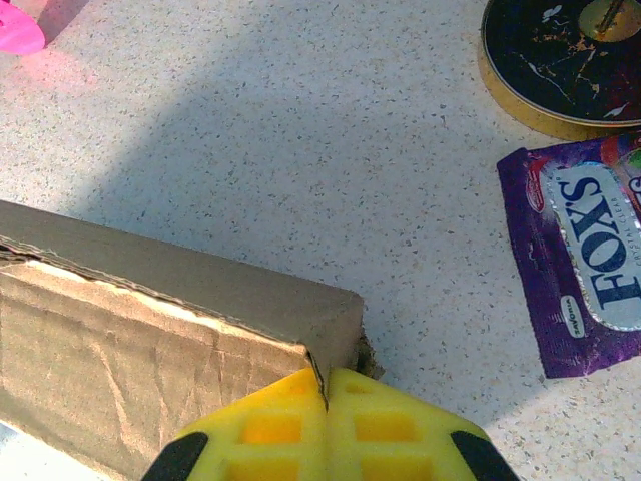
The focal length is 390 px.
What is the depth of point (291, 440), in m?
0.069
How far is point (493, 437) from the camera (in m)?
0.223
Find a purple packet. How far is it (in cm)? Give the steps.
Position in the image: (571, 194)
Edge pixels: (568, 144), (601, 368)
Size in pixels = √((601 − 568)² + (368 − 144)²) = 226 px
Physical size ≈ 13.0 cm
Distance from the camera = focal length × physical size / size in pixels = 390 × 13.0 / 226 = 22.4 cm
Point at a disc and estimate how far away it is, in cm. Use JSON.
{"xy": [573, 74], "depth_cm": 24.5}
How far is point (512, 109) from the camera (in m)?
0.263
